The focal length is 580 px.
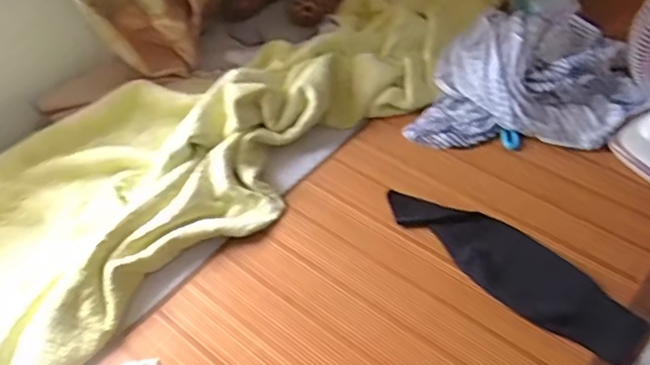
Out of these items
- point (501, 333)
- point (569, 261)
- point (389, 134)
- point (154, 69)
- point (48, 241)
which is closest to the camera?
point (501, 333)

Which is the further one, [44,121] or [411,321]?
[44,121]

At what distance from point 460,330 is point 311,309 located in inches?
11.01

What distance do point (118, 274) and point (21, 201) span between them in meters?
0.409

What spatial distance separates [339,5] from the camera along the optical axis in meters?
1.854

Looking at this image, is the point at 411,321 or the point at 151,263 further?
the point at 151,263

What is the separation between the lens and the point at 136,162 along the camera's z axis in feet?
4.573

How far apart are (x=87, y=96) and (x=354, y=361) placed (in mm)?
1037

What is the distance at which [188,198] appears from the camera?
125.9 centimetres

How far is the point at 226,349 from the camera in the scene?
1058 mm

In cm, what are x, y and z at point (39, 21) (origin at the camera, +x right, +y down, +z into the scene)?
(-70.2, -39.2, 146.8)

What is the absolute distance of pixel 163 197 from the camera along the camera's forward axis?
1.239 meters

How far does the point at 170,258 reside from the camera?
47.12 inches

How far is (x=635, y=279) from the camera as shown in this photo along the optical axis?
110.2 centimetres

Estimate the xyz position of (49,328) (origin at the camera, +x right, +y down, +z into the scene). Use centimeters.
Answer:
(-49.8, 26.4, 103.6)

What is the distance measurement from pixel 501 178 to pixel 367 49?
0.505 meters

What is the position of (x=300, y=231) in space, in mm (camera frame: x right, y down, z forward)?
(-53, 105, 1233)

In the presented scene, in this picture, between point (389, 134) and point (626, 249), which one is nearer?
point (626, 249)

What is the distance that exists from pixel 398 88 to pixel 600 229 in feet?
1.961

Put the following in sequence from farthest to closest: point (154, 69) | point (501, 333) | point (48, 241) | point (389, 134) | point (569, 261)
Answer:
point (154, 69), point (389, 134), point (48, 241), point (569, 261), point (501, 333)

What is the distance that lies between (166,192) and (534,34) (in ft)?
3.197

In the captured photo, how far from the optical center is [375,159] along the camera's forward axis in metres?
1.402

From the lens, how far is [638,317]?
3.467 feet
